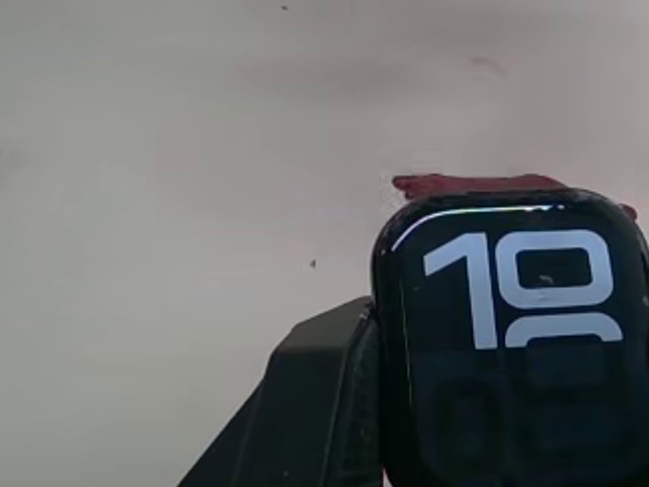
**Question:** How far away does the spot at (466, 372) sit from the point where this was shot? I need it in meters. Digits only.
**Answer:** 0.086

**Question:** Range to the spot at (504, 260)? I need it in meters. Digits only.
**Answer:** 0.090

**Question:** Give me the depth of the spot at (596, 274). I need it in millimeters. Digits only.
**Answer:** 88

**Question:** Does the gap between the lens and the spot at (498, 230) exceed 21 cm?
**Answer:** No.

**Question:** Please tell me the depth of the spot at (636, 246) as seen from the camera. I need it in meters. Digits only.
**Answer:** 0.090

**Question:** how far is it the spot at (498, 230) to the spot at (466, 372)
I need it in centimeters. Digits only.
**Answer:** 1.7

